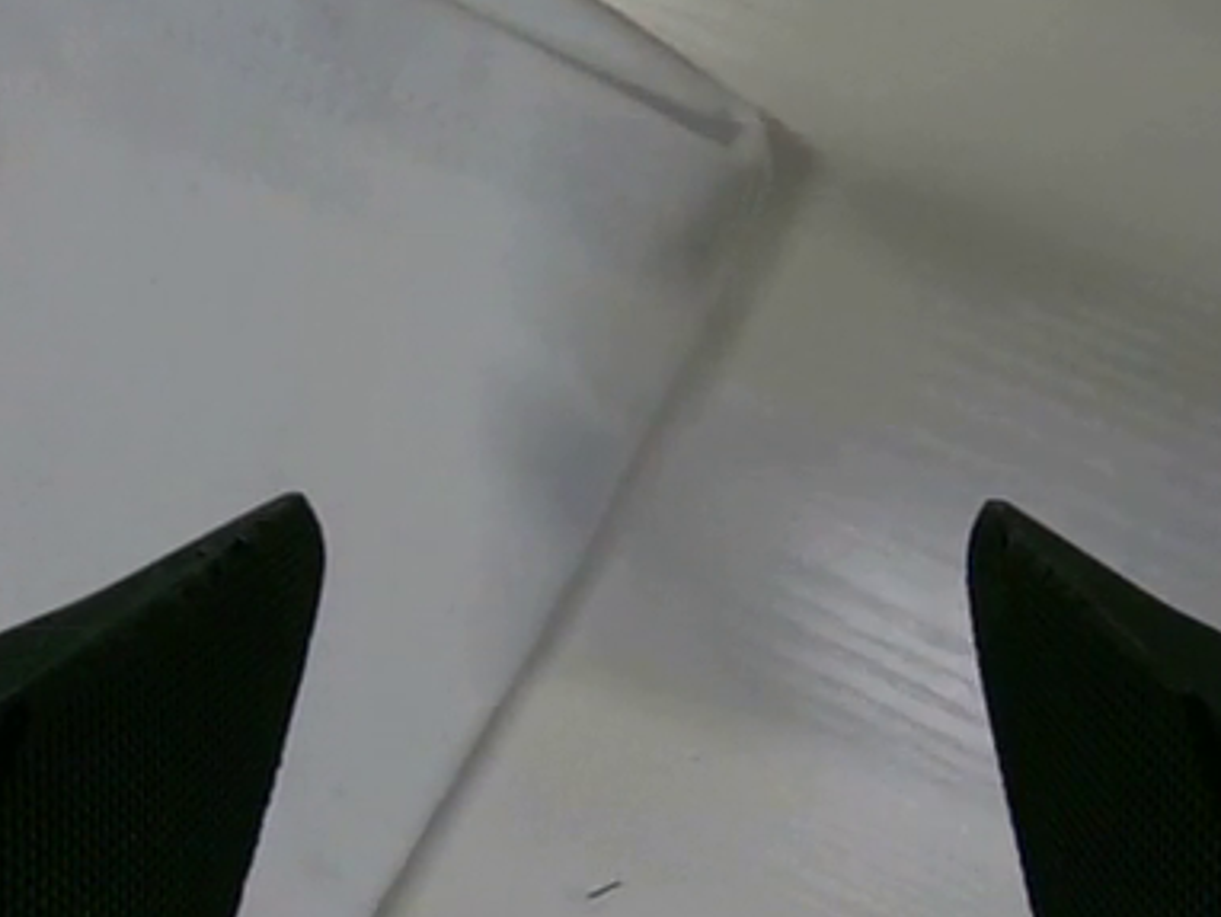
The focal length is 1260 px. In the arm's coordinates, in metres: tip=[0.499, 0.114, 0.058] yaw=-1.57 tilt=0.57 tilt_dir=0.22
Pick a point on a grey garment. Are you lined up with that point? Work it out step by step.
Grey garment: at (91, 212)
Going straight down, the gripper lands at: (690, 409)
Error right in the picture ≈ -0.092 m
Error up in the picture ≈ 0.028 m
Picture right, in the arm's axes = (cos(yaw), sin(yaw)) = (cos(-1.57), sin(-1.57)) = (0.001, -1.000)
Picture up, in the arm's axes = (-sin(yaw), cos(yaw)) = (1.000, 0.001)
Move = error right × picture right + error up × picture up = -0.092 × (0.001, -1.000) + 0.028 × (1.000, 0.001) = (0.028, 0.092) m
Goal = tip + move = (0.499, 0.114) + (0.028, 0.092) = (0.527, 0.206) m
Length of the move = √(0.028² + 0.092²) = 0.096 m
Lined up (within 0.02 m)? 0.096 ≥ 0.02, so no
